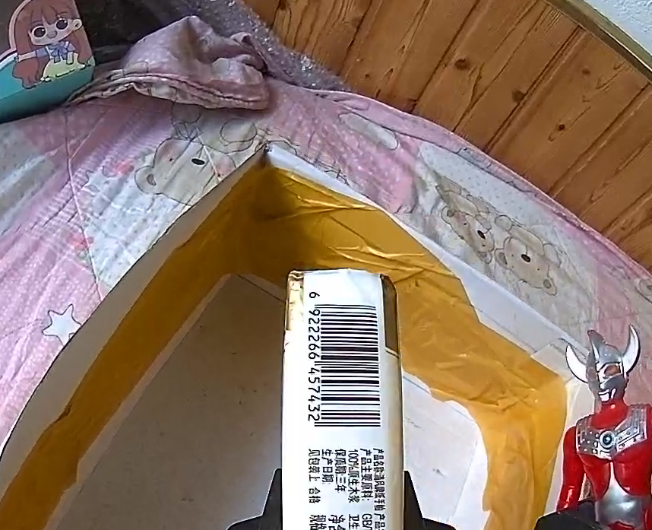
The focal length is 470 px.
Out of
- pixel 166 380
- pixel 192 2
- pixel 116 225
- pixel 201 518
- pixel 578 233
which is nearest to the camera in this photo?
pixel 201 518

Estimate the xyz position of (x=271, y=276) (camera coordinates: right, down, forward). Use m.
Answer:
(-0.036, 0.007, 0.313)

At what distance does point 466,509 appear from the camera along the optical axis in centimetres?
26.7

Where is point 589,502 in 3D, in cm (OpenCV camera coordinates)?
(7.3, 6.2, 10.1)

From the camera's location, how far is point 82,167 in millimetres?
347

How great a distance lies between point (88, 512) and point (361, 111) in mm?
454

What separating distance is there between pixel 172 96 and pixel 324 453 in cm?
36.9

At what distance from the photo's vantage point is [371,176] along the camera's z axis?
44.3 cm

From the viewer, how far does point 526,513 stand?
204mm

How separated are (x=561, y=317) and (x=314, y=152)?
0.947 feet

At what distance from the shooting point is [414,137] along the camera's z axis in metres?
0.493

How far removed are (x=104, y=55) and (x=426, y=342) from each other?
1.342 feet

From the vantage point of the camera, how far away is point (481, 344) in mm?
267

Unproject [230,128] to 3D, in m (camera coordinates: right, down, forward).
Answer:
(-0.088, -0.131, 0.422)

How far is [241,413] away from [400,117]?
36.1 cm

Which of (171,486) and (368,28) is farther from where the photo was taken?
(368,28)

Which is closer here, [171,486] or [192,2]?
[171,486]

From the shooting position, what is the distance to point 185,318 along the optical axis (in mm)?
280

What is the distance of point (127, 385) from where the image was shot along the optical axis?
0.771ft

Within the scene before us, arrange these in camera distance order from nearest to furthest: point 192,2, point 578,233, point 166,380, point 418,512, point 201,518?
point 418,512
point 201,518
point 166,380
point 192,2
point 578,233

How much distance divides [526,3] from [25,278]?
18.92 inches

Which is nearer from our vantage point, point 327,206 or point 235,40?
point 327,206

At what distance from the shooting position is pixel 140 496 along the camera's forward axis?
0.225 m
